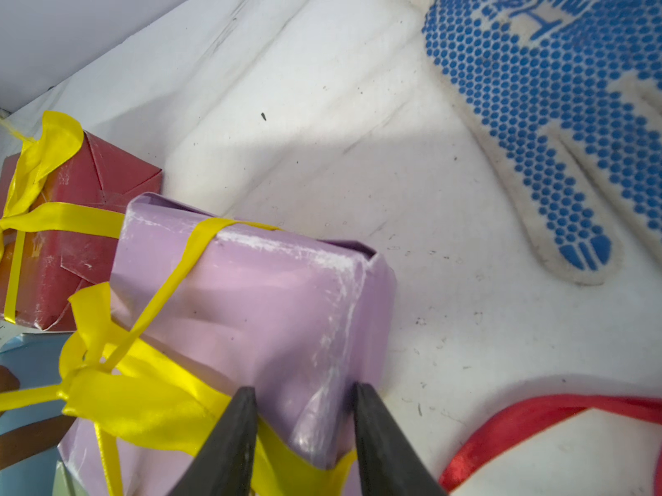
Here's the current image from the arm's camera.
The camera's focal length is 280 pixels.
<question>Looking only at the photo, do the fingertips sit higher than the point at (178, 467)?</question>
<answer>Yes.</answer>
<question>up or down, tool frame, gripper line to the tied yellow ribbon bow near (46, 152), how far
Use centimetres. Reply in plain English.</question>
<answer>5.3 cm up relative to the gripper axis.</answer>
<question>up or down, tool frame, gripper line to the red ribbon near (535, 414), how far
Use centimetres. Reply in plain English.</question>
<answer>2.2 cm down relative to the gripper axis.</answer>
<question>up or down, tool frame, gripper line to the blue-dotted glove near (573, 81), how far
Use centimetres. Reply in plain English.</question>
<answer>9.2 cm up relative to the gripper axis.</answer>
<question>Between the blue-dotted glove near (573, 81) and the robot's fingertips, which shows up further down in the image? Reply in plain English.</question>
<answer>The robot's fingertips are further down in the image.</answer>
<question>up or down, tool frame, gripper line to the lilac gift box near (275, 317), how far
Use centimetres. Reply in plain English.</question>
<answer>2.4 cm up relative to the gripper axis.</answer>
